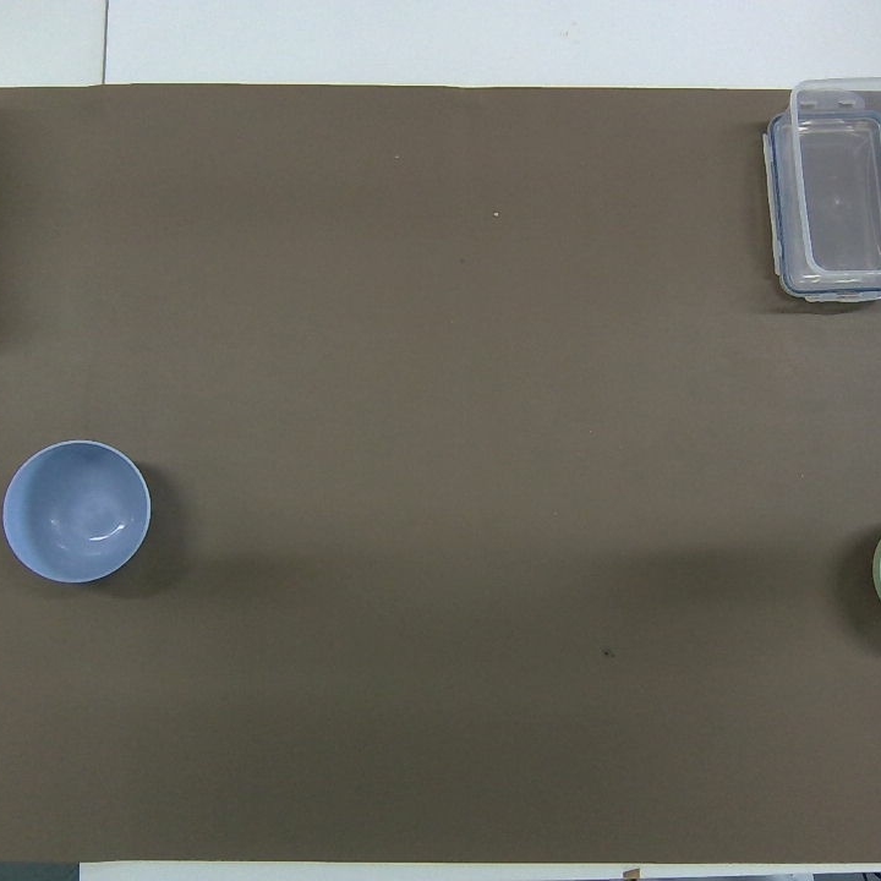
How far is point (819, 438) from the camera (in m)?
0.85
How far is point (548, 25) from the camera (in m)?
0.92
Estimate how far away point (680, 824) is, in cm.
81.5
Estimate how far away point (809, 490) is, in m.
0.85
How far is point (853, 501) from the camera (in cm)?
84.8
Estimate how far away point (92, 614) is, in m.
0.84
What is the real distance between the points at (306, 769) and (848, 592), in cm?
56.6
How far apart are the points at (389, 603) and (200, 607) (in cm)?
19.0
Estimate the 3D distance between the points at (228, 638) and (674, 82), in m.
0.75
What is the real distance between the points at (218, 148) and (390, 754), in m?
0.65
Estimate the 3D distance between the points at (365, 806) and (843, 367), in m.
0.66
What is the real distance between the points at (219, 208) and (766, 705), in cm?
75.5
